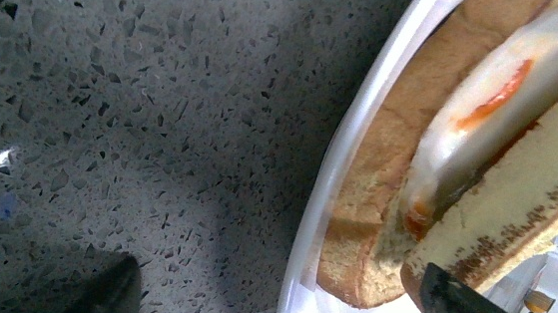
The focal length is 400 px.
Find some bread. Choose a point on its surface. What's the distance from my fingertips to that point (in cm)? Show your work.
Where the fingertips would meet: pixel (274, 286), depth ≈ 10.2 cm
Bread: pixel (503, 221), depth ≈ 9.4 cm
Ahead = object depth − fingertip depth = 9.4 − 10.2 = -0.8 cm
Right of the fingertips ≈ 5.4 cm
Down from the fingertips ≈ -1.7 cm
Total distance = √(ahead² + right² + down²) = √((-0.8)² + 5.4² + (-1.7)²) = 5.7 cm
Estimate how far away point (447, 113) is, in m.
0.100
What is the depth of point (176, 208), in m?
0.100
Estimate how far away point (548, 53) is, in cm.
9.2
